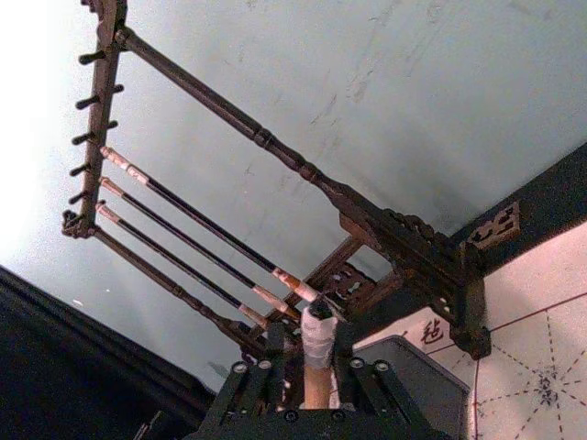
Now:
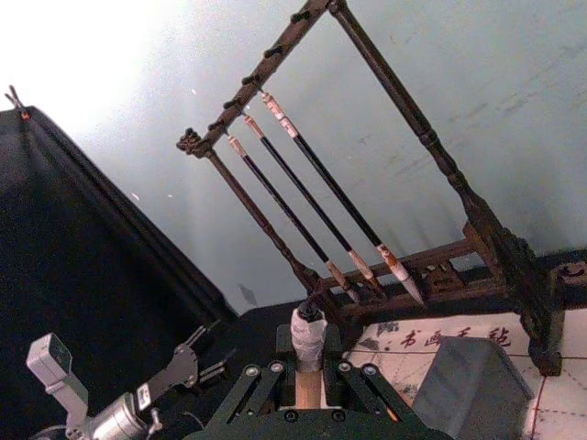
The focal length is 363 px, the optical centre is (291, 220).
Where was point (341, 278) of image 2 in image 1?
[261, 320]
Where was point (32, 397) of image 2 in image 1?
out of view
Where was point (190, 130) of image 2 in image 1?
[67, 212]
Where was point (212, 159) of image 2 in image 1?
[96, 235]
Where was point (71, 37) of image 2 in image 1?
out of view
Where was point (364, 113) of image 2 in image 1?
[237, 143]
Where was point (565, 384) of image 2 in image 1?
[497, 362]
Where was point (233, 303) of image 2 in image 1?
[211, 385]
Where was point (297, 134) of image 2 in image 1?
[149, 179]
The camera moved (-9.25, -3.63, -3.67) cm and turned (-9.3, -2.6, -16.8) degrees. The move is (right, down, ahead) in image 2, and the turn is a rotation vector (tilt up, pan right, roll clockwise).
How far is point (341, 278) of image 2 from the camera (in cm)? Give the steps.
Same point in image 1: (261, 320)
Lens distortion: small
Corrected for the turn = (261, 320) rotated by (9.3, 2.6, 16.8) degrees = (260, 249)
Shift in x = 260 - 341 = -81 px
Pixels from centre = 260 - 291 = -31 px
Depth = (focal length * move right - pixels from centre * move ahead) / shift = (363 * (-9.25) - (-31) * (-3.67)) / (-81) = (-3357.75 - 113.77) / (-81) = -3471.52 / (-81) = 42.9 cm
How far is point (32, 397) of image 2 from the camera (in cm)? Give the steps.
Same point in image 1: out of view, so can't triangulate
Depth ~ 82.2 cm
